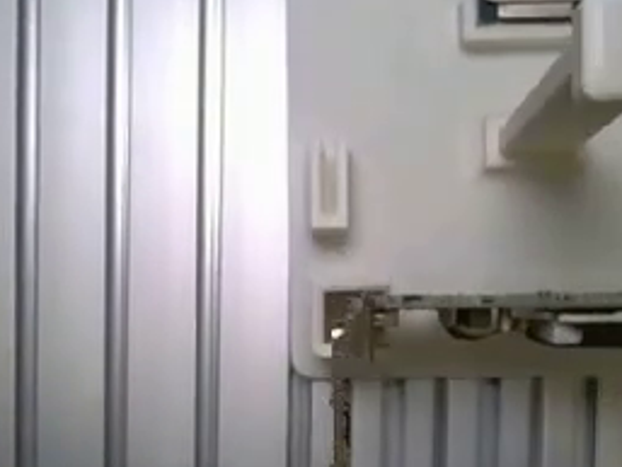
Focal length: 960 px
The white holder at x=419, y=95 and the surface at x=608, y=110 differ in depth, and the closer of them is the surface at x=608, y=110.
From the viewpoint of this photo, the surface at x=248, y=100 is 41 cm away.
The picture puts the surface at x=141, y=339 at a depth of 40 cm.
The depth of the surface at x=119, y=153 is 41 cm.
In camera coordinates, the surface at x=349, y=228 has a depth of 40 cm.
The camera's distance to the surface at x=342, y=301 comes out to 36 cm.
